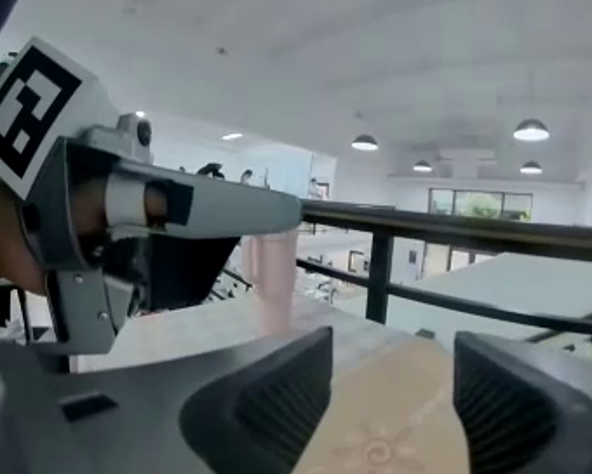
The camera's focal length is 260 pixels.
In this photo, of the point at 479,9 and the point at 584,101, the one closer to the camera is the point at 479,9.
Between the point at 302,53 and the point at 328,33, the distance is 0.82 m.
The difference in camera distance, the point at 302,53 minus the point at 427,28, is 1.49 m.
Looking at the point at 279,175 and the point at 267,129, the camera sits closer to the point at 267,129.
